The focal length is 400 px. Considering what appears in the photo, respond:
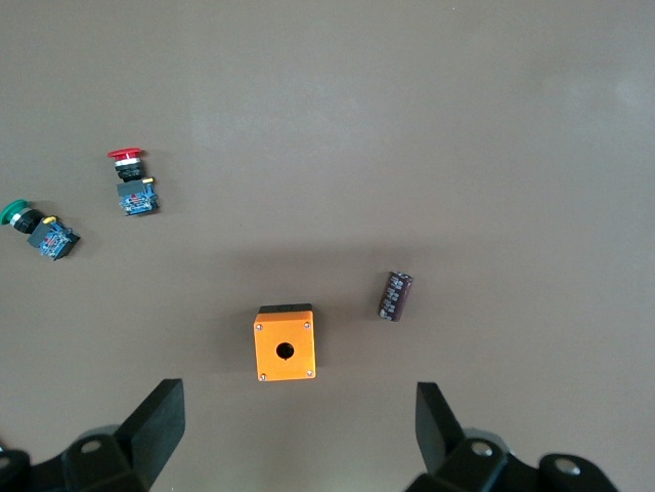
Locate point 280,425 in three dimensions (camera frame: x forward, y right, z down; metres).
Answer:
(0.576, -0.072, 0.260)

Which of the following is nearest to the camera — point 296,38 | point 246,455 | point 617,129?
point 296,38

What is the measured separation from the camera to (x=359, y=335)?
0.56m

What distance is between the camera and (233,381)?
55.9cm

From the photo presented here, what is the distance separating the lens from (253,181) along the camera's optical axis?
0.51 m

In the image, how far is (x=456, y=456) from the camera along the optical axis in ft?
0.34

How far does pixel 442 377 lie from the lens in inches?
22.67

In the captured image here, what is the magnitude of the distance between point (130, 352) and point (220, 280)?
6.42 inches

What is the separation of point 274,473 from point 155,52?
1.963 feet

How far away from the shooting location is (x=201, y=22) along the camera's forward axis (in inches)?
18.53

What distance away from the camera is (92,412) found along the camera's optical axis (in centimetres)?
55.5

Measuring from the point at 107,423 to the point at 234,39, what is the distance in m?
0.55

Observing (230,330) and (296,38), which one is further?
(230,330)

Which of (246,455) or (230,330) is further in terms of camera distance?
(246,455)

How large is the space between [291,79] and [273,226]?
0.18 m

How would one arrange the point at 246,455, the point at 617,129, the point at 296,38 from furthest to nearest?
the point at 246,455, the point at 617,129, the point at 296,38

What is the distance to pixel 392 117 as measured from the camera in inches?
19.83

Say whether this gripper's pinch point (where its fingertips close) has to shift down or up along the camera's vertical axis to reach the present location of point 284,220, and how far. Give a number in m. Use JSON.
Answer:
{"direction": "up", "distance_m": 0.095}

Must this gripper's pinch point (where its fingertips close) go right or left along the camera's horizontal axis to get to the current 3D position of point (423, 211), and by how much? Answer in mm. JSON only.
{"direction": "right", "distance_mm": 135}

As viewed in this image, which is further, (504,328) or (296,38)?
(504,328)

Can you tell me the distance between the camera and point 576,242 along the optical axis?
0.55m

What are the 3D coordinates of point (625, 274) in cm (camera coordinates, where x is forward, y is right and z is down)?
(56.2, 42.4, 3.8)

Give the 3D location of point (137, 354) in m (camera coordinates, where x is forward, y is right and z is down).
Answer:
(0.543, -0.266, 0.147)

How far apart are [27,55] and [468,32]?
0.54 m

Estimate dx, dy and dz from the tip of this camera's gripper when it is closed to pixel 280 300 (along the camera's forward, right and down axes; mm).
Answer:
(377, -56, 13)

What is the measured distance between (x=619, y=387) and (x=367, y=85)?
58.1 centimetres

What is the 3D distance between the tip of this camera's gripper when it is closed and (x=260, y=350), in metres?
0.34
